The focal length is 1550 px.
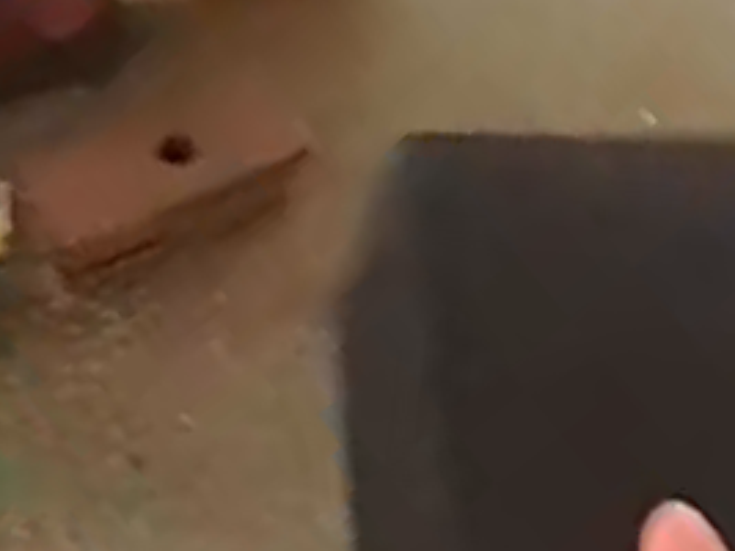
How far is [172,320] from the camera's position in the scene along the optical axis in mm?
1074

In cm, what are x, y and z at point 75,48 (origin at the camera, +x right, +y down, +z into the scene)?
(-22.6, -17.6, 119.7)

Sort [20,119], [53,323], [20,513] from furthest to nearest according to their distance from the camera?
[20,119] > [53,323] > [20,513]

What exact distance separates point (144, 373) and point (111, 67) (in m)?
0.286

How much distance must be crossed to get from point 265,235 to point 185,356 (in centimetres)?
10.7

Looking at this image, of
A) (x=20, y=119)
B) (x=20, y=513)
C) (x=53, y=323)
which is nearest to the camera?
(x=20, y=513)

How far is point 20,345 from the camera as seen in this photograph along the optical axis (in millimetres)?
1059

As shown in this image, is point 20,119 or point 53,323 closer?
point 53,323

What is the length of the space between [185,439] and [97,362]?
0.089 m

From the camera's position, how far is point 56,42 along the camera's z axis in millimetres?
1192

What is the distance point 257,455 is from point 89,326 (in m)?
0.160

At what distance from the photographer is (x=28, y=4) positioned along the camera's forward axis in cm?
118.3

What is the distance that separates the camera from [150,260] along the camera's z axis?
1096mm

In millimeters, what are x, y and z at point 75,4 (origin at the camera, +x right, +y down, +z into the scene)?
(-227, -211, 1201)

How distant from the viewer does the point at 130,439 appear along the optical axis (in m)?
1.012

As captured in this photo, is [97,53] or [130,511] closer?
[130,511]

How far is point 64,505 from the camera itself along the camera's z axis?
0.977m

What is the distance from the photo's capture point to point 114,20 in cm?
120.9

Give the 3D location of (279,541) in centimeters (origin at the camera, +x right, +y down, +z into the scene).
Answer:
(-5.5, 16.6, 96.5)

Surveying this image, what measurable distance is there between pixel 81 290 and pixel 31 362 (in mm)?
64

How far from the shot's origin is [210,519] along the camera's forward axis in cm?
98.1

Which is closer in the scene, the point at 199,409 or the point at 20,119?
the point at 199,409

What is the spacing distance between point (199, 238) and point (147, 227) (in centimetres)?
3.8
